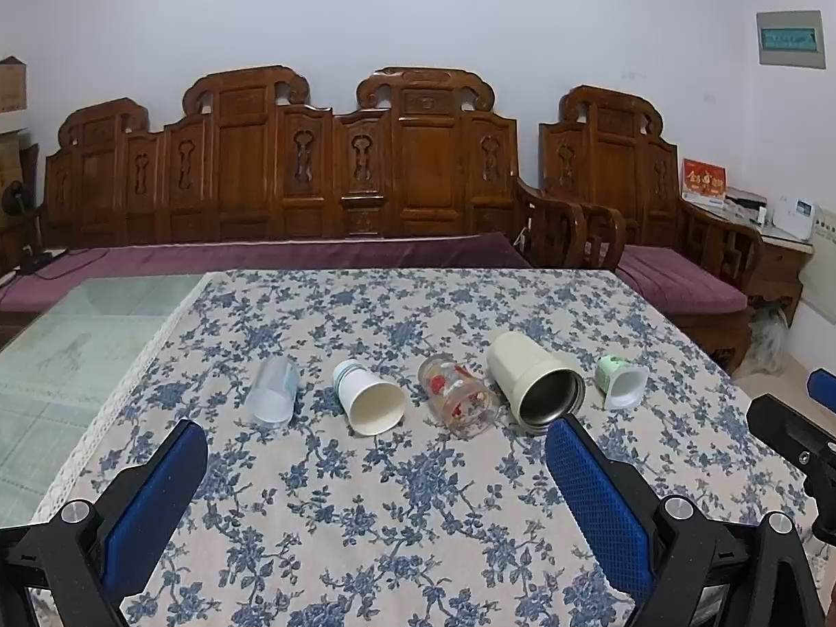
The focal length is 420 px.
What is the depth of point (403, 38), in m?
1.399
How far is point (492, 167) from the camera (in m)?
1.518
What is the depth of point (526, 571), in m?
0.304
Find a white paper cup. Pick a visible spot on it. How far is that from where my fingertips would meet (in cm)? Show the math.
Where the fingertips would meet: pixel (377, 411), depth ≈ 13.1 cm
White paper cup: pixel (372, 404), depth ≈ 47.0 cm
Ahead = object depth - fingertip depth = 47.0 - 13.1 = 33.9 cm
Right of the fingertips ≈ -0.6 cm
Down from the fingertips ≈ 8.1 cm
Distance = √(ahead² + right² + down²) = √(33.9² + (-0.6)² + 8.1²) = 34.9 cm
